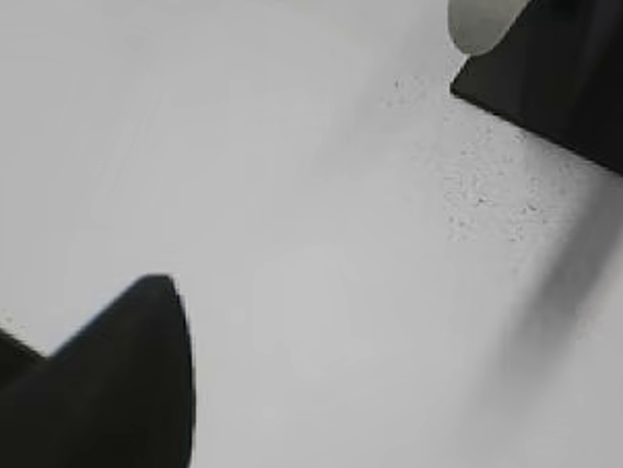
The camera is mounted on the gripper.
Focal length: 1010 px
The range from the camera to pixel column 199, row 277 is 361 millimetres.
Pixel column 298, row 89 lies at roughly 392 millimetres from the camera.
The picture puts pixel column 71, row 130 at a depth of 392 millimetres.
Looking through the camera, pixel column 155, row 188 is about 378 millimetres away.
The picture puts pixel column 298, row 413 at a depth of 337 millimetres.
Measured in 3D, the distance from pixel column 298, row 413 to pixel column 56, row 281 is 96 millimetres.
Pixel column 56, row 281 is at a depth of 365 millimetres.
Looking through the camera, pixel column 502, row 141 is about 374 millimetres away.
